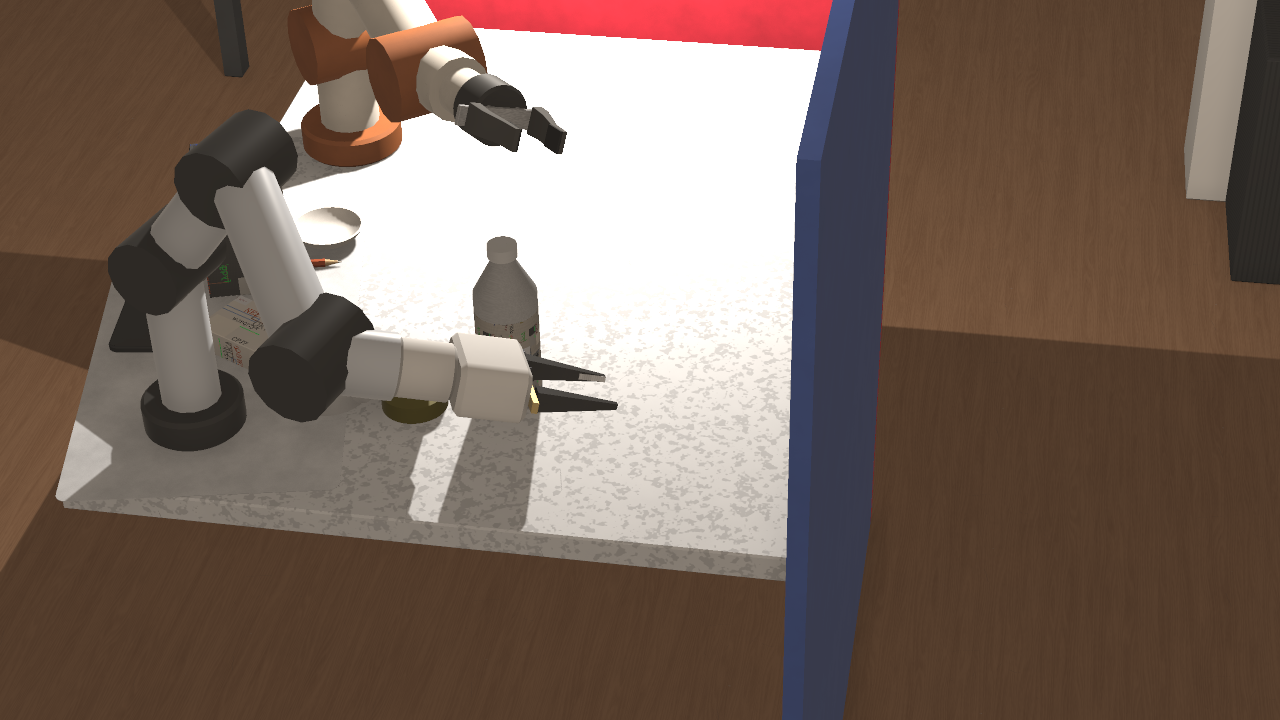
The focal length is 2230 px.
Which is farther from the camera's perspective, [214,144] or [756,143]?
[756,143]

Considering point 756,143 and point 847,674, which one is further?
point 847,674

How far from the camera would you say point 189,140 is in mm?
4262

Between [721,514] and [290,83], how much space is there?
2.531 meters

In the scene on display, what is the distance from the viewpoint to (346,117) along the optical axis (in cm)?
264.1

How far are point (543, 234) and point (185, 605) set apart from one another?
99.3 centimetres

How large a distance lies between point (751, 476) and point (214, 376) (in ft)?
1.776

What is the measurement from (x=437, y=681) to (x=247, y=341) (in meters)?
0.885

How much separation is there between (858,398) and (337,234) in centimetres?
65.2

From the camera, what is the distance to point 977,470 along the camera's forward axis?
11.191 feet

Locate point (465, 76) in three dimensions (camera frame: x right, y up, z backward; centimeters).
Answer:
(-17.6, 28.6, -225.4)

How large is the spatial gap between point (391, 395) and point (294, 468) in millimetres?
315

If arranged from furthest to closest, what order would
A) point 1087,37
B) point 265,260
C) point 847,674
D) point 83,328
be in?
point 1087,37, point 83,328, point 847,674, point 265,260

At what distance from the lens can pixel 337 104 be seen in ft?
8.637

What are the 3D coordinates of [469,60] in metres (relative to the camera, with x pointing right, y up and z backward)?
(-0.174, 0.306, -2.280)

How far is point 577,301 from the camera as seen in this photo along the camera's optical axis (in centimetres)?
242.1

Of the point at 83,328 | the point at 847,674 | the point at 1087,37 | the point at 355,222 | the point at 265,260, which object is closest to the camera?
the point at 265,260

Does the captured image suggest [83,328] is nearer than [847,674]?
No

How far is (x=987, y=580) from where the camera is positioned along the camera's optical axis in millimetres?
3209

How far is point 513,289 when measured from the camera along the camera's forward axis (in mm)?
2188

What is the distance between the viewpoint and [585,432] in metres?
2.234

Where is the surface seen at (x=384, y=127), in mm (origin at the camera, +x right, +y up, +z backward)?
(-305, 277, -2662)

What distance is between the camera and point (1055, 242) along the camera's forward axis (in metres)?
3.918
